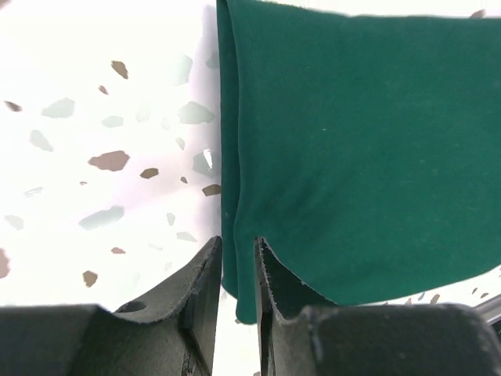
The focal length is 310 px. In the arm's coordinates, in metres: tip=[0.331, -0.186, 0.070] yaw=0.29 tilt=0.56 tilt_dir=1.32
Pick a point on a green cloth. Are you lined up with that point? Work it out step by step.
Green cloth: pixel (361, 121)
Where the gripper would land: (213, 195)
Offset right in the picture ≈ 0.099 m
Offset up in the picture ≈ 0.047 m
Picture right, in the arm's axes = (cos(yaw), sin(yaw)) = (cos(0.29), sin(0.29)) = (0.958, 0.286)
Picture up, in the arm's axes = (-sin(yaw), cos(yaw)) = (-0.286, 0.958)
Move = offset right · picture right + offset up · picture up = 0.099 · (0.958, 0.286) + 0.047 · (-0.286, 0.958) = (0.081, 0.073) m
New position = tip + move = (0.331, -0.186) + (0.081, 0.073) = (0.412, -0.113) m
Distance to move = √(0.081² + 0.073²) = 0.109 m
Lined up (within 0.02 m)? 0.109 ≥ 0.02, so no
